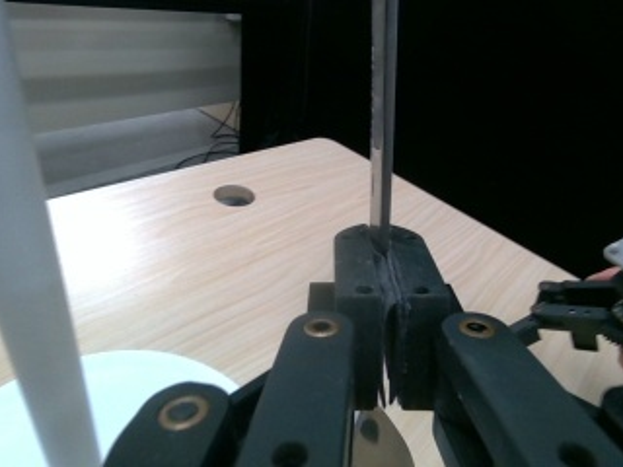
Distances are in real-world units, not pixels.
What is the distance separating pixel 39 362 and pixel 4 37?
9.8cm

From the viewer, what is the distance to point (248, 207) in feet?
1.660

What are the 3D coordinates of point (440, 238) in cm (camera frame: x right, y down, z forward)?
(16.4, 0.6, 52.5)

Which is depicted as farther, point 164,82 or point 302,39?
point 164,82

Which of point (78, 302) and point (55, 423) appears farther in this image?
point (78, 302)

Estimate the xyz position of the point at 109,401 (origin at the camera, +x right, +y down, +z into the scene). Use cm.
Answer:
(-12.9, 10.8, 27.8)

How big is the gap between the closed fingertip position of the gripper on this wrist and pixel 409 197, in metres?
0.502

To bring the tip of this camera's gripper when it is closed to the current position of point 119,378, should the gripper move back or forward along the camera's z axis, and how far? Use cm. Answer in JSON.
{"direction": "forward", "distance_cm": 17.9}

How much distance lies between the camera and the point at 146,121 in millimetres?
1721

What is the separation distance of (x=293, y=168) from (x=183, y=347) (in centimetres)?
33.3

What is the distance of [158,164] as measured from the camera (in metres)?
1.796

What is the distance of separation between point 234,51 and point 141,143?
21.30 inches

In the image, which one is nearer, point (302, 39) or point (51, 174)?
point (302, 39)

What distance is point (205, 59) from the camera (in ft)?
5.598

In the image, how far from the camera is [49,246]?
0.398ft

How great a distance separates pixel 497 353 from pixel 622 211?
98.8 centimetres

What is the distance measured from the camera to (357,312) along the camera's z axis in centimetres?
8.0

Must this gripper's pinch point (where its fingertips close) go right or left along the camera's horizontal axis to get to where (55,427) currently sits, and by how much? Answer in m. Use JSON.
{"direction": "left", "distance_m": 0.112}

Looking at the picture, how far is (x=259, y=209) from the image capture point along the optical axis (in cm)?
50.5

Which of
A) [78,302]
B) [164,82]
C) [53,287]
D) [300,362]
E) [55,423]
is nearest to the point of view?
[300,362]

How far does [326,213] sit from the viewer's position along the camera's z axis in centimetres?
52.5

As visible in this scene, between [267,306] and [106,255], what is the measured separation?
158 millimetres

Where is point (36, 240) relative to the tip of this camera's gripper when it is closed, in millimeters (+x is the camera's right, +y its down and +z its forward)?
(-89, -6, 4)

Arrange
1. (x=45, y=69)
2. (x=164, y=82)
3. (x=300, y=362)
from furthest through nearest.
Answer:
1. (x=164, y=82)
2. (x=45, y=69)
3. (x=300, y=362)

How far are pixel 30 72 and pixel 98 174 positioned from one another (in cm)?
40.7

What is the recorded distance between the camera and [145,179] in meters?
0.511

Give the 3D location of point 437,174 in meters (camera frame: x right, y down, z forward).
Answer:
(0.337, -0.159, 1.115)
